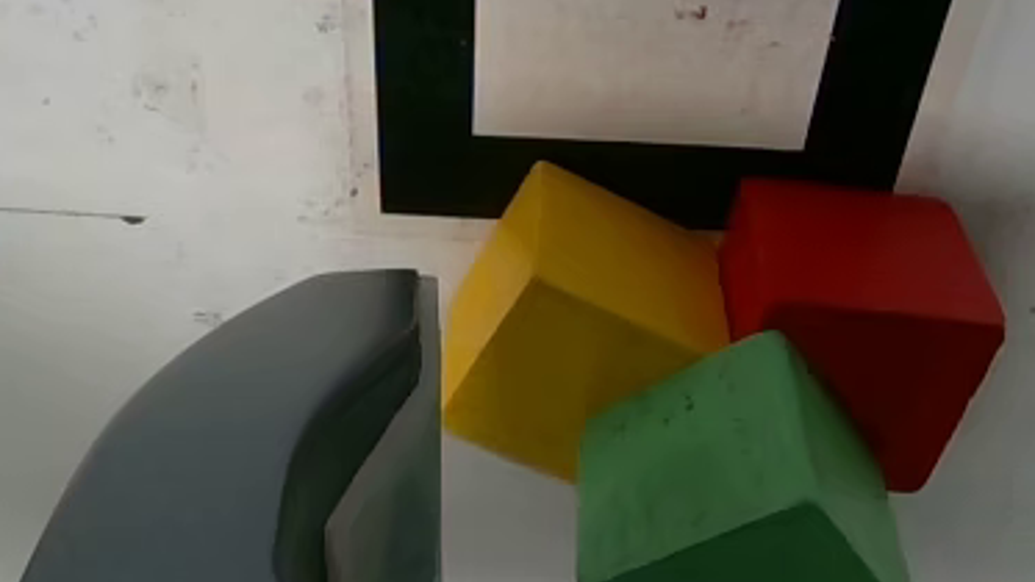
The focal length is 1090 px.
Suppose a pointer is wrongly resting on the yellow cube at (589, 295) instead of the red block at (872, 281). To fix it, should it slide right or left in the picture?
right
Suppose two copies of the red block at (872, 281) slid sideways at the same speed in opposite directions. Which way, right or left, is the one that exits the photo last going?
left
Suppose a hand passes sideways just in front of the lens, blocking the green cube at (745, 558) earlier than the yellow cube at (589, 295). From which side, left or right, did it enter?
right
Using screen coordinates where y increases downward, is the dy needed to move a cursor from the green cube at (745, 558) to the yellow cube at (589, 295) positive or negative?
negative
